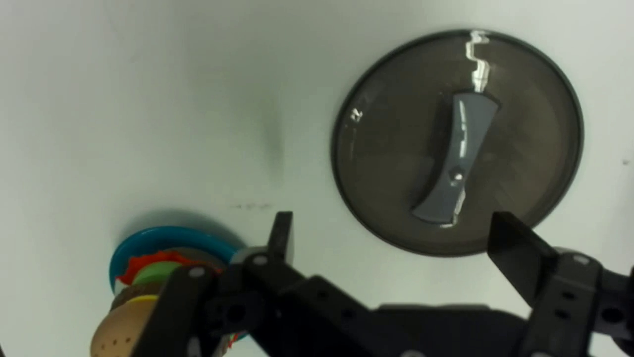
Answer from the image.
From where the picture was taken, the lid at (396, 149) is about 181 millimetres away.
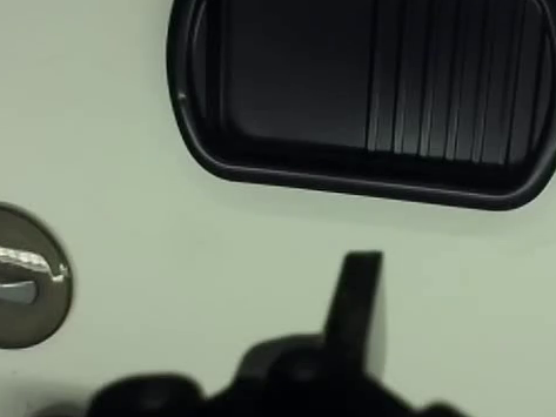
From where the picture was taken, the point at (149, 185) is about 633 millimetres away.
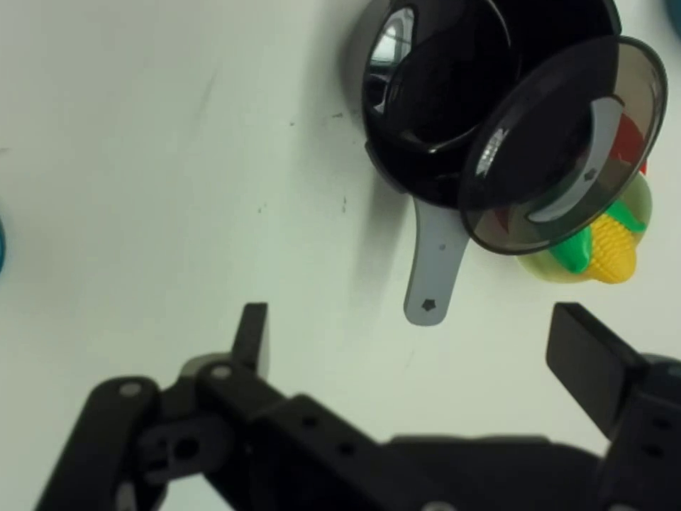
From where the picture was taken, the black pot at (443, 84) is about 310 millimetres away.
